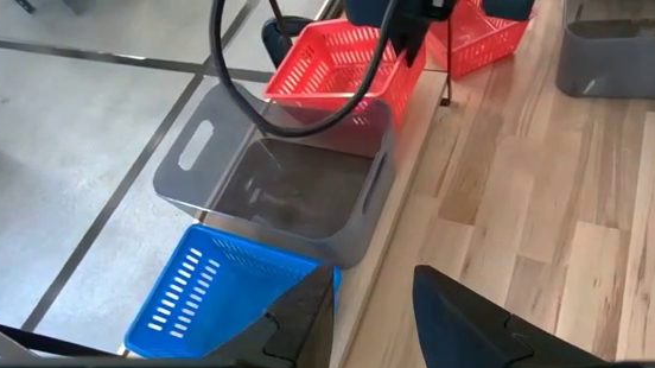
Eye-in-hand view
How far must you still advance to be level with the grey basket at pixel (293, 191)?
About 30.1 cm, forward only.
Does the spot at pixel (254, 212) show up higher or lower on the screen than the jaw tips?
In the picture, the spot at pixel (254, 212) appears higher than the jaw tips.
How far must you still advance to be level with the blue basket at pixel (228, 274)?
About 23.7 cm, forward only.
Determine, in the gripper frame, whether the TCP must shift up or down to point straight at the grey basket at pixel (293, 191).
It's down in the gripper's frame.
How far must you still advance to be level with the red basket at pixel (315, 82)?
About 39.2 cm, forward only.
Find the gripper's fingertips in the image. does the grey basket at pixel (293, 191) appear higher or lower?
The grey basket at pixel (293, 191) is higher in the image.
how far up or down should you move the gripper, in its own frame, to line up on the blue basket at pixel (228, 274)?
It's 12.6 cm down in the gripper's frame.
